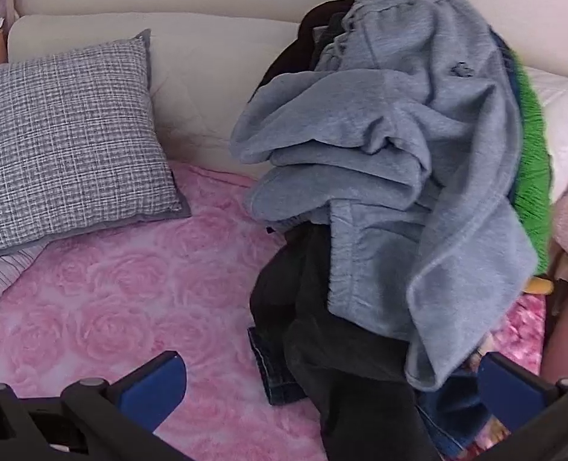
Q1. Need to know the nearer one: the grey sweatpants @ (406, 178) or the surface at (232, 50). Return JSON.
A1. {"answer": "grey sweatpants @ (406, 178)"}

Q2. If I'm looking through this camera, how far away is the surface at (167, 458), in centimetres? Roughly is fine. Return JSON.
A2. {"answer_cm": 7}

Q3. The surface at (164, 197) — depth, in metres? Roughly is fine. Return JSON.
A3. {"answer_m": 0.79}

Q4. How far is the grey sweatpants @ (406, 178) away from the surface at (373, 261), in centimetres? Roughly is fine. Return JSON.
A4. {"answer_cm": 11}

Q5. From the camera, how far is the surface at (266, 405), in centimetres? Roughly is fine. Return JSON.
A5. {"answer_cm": 56}

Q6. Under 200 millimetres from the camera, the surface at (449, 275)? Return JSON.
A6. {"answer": false}

